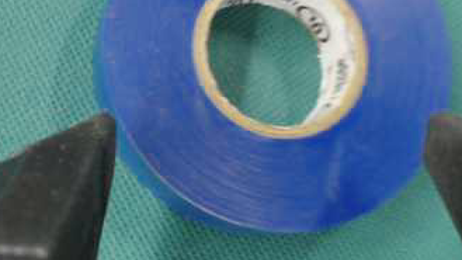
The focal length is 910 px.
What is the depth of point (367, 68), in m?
0.19
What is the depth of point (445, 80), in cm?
18.8
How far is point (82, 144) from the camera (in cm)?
13.2
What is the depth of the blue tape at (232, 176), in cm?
18.9
